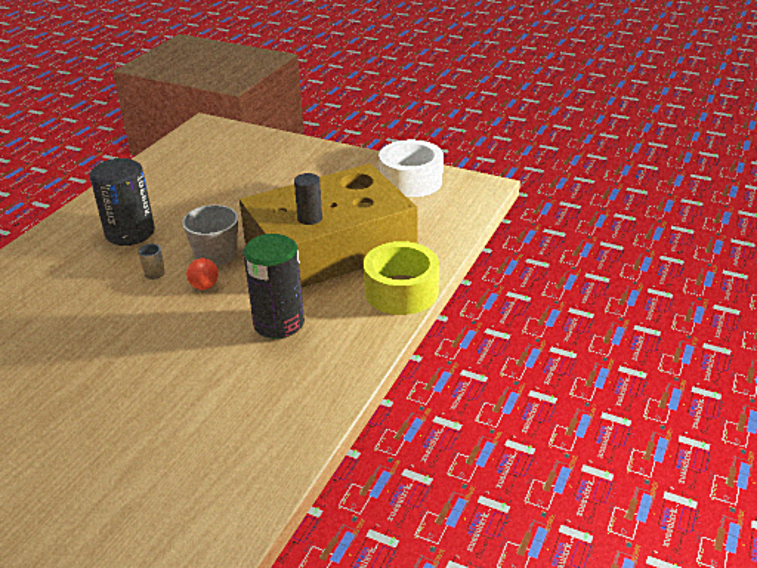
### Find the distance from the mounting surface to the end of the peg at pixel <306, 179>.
6 centimeters.

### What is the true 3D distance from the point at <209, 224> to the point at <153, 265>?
11 centimeters.

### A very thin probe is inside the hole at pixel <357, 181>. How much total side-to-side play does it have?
5 centimeters.

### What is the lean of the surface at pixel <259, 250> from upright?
89°.

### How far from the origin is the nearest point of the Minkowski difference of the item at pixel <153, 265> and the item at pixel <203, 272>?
5 centimeters.

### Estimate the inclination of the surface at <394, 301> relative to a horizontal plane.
90°.

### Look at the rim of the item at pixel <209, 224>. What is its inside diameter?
7 centimeters.

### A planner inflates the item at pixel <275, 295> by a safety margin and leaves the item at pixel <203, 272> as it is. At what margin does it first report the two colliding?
8 centimeters.

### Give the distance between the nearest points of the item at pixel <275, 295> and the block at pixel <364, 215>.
3 centimeters.

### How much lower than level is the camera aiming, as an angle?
37°.

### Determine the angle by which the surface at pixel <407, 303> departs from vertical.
0°.

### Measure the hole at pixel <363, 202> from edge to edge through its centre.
3 centimeters.

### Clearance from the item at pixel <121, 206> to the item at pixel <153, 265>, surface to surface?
7 centimeters.

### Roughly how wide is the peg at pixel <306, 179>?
3 centimeters.

